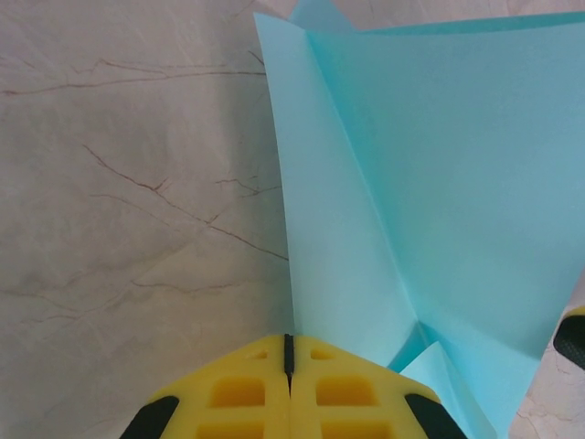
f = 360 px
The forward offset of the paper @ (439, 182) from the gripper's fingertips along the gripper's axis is 1.5 centimeters.
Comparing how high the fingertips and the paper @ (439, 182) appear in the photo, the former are lower.
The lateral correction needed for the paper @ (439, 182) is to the right.
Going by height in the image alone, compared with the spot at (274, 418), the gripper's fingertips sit higher.
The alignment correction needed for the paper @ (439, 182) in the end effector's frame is 3.7 centimeters right and 4.2 centimeters up.
